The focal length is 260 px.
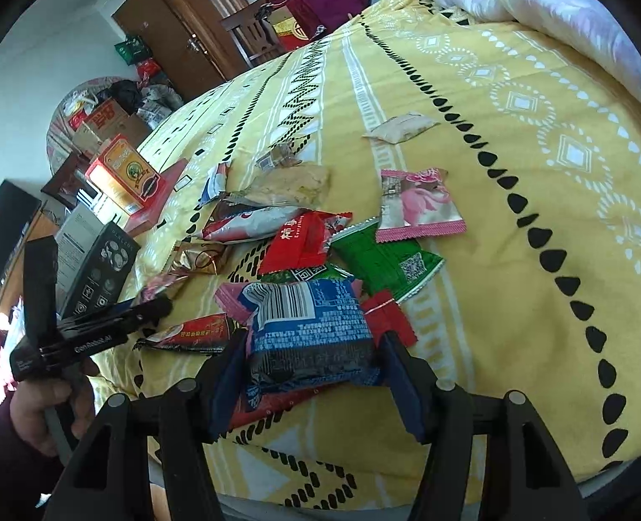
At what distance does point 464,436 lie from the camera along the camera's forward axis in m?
0.05

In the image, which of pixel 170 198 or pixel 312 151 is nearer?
pixel 312 151

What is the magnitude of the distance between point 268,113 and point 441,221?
414 mm

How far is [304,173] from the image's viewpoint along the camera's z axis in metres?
0.23

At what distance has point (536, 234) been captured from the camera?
0.379 feet

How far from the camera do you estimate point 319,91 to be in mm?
387

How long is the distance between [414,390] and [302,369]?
0.04 meters

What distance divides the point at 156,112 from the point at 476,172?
232.7 centimetres

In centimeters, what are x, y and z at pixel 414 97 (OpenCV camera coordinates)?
(11.7, -20.2, 25.9)

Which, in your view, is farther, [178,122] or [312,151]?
[178,122]

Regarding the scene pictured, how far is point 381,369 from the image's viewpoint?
9.9 centimetres

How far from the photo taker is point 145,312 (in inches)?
7.28

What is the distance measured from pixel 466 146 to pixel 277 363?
0.713 feet

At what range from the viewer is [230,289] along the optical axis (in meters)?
0.13

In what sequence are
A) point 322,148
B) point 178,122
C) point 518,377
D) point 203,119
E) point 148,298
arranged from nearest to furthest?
point 518,377, point 148,298, point 322,148, point 203,119, point 178,122

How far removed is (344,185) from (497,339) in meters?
0.17

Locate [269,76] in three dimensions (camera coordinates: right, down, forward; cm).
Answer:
(-15.0, -55.3, 62.5)

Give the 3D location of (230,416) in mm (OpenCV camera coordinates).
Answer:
(-31, 54, 75)

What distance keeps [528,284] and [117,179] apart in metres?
0.52

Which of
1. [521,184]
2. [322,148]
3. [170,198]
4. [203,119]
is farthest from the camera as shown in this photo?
[203,119]

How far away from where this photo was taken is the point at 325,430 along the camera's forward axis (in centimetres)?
10.3

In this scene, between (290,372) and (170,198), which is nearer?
(290,372)

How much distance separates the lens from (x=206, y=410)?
0.06 meters
